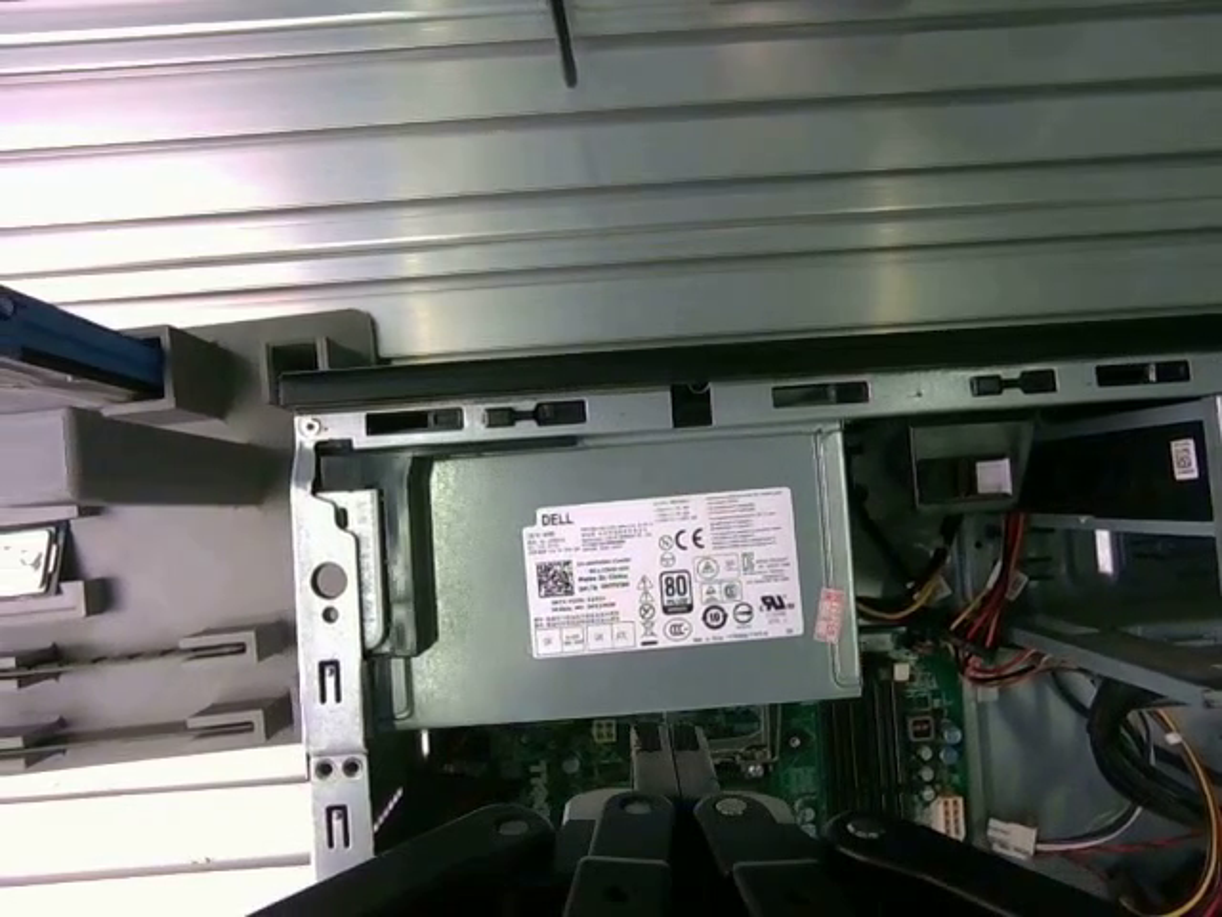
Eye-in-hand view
From the viewpoint of this photo, the power-supply box is 21.5cm away.
The width of the power-supply box is 7.5cm.
The image puts the grey holder at a depth of 29.0cm.
The depth of the disk is 28.0cm.
A ruler laid along the power-supply box would read about 11.8cm.
